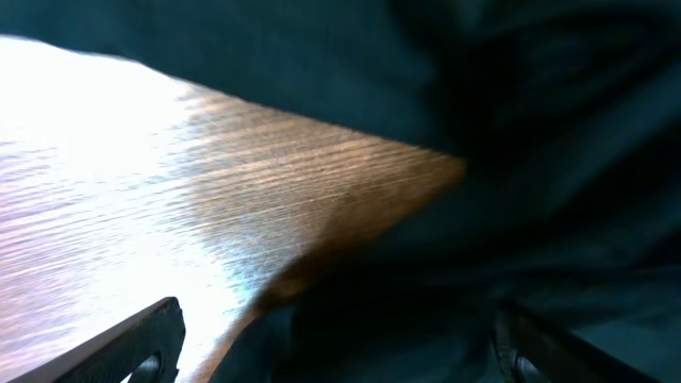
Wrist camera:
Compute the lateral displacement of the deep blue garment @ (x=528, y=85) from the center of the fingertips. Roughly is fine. Approximately 6 cm to the right.
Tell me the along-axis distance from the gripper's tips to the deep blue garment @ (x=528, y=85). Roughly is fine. Roughly 5 cm.
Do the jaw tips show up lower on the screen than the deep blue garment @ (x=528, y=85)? Yes.
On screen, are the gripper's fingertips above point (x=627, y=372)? Yes.
